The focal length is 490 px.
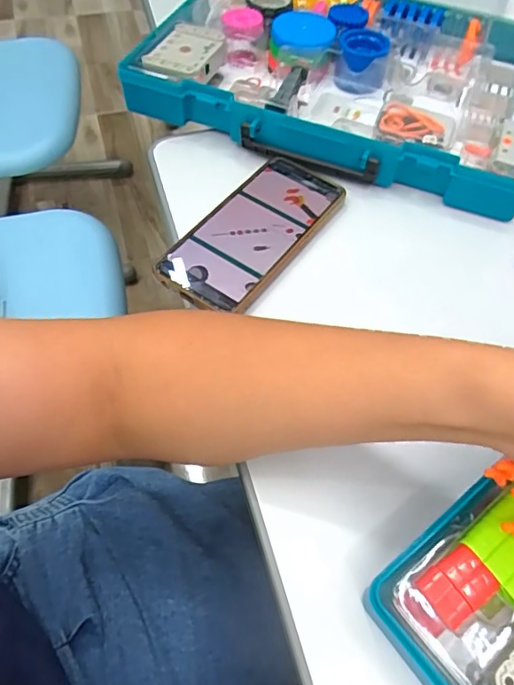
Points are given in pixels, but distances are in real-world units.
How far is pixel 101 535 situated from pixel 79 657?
83mm

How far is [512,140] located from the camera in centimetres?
37.9

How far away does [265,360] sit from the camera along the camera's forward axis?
0.802ft

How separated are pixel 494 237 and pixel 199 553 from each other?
13.45 inches

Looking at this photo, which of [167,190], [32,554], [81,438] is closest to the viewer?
[81,438]

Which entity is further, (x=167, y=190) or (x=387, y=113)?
(x=167, y=190)

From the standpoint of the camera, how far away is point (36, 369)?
245 mm

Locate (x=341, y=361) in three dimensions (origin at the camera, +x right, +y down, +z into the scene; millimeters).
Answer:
(40, 9, 228)

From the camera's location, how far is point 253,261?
0.366 m

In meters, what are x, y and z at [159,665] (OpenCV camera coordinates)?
(-0.068, 0.229, 0.356)

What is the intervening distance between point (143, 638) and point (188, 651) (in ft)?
0.114

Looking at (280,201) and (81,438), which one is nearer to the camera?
(81,438)

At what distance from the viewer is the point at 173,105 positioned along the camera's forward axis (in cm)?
42.6

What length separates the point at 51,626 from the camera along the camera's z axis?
354 millimetres

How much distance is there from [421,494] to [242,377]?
0.131 meters

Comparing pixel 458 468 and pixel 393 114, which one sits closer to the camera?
pixel 458 468

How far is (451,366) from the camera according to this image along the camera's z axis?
20.2cm

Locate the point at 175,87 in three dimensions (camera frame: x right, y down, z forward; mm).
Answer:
(-68, -213, 417)

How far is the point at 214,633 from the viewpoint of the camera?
373 mm

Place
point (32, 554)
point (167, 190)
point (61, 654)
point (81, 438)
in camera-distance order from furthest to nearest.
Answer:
point (167, 190)
point (32, 554)
point (61, 654)
point (81, 438)

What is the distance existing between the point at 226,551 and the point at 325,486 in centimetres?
15.1

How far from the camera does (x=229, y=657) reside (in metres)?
0.373

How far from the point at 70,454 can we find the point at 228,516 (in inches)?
7.89
